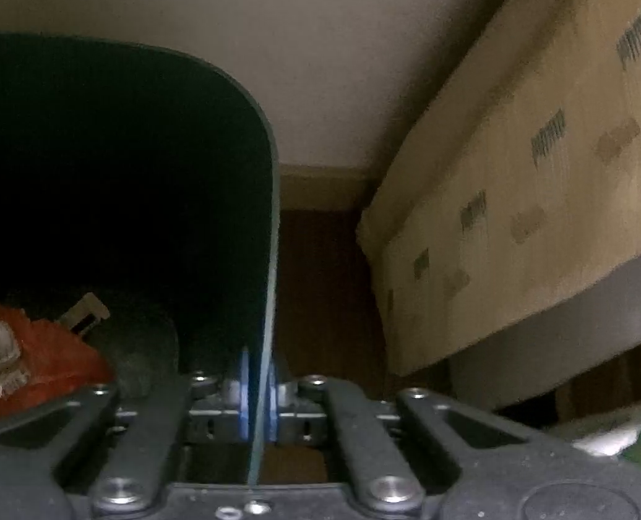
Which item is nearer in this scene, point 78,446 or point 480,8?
point 78,446

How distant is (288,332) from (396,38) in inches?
11.55

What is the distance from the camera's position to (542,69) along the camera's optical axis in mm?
225

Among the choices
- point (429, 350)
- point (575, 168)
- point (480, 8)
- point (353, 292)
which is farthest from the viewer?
point (353, 292)

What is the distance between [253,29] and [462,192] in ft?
0.60

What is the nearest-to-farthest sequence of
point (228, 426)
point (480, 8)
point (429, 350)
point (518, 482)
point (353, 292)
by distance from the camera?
1. point (518, 482)
2. point (228, 426)
3. point (480, 8)
4. point (429, 350)
5. point (353, 292)

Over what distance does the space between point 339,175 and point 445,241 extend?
156mm

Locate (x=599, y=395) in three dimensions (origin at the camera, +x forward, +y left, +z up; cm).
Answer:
(35.3, -26.2, -12.5)

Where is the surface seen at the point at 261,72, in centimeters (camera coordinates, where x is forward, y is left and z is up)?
(31.5, 4.1, 13.8)

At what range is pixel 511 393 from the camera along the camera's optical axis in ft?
1.34

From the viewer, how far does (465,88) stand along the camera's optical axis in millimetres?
290

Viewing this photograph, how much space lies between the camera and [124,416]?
0.08 meters

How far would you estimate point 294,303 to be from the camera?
470mm

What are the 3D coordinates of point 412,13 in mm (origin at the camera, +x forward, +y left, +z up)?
(277, -68, 167)

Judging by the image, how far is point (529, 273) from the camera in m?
0.27

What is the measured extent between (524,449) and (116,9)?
299 mm

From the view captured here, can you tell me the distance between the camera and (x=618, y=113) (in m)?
0.19

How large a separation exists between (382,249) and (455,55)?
204 mm

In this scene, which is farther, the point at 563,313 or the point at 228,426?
the point at 563,313

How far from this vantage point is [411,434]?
8.1cm

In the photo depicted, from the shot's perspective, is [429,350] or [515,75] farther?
[429,350]

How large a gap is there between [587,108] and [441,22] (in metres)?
0.13

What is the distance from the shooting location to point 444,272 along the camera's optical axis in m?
0.35
